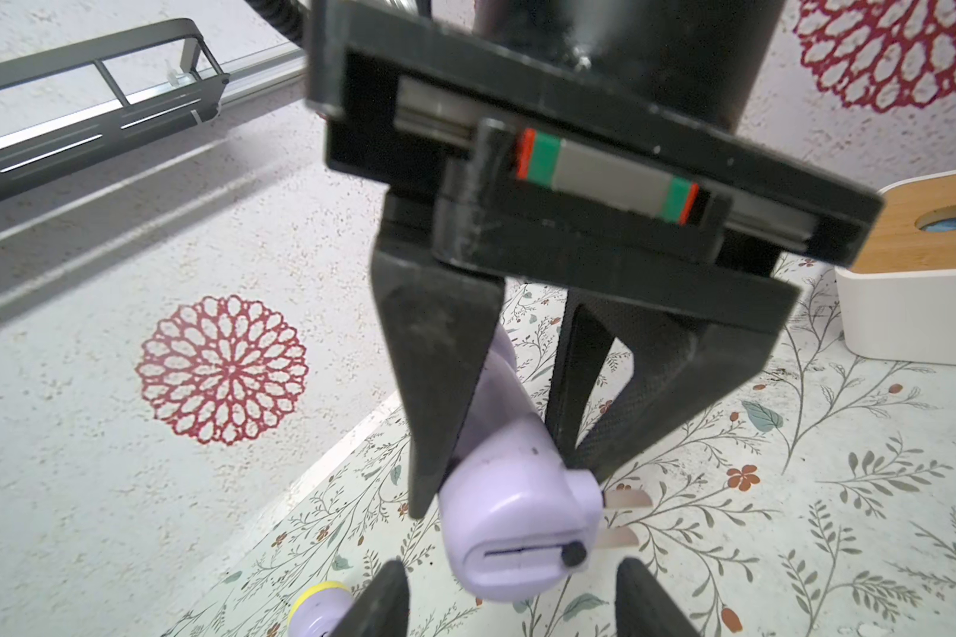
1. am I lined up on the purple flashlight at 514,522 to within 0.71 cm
no
